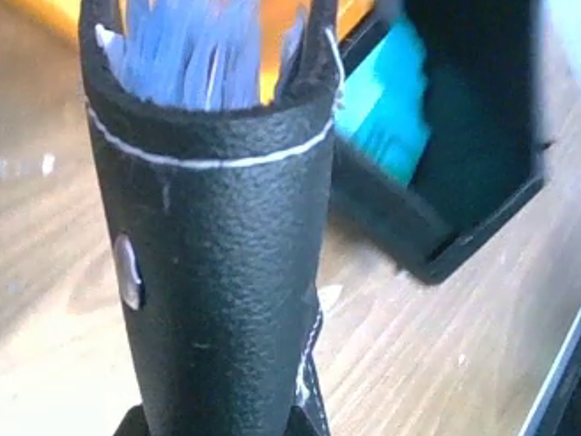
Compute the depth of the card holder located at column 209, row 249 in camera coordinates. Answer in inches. 2.1 in
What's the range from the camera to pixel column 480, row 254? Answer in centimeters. 41.2 cm
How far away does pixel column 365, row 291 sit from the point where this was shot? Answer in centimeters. 32.5 cm
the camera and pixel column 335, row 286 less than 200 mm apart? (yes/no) no
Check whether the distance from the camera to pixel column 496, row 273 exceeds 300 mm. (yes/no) yes
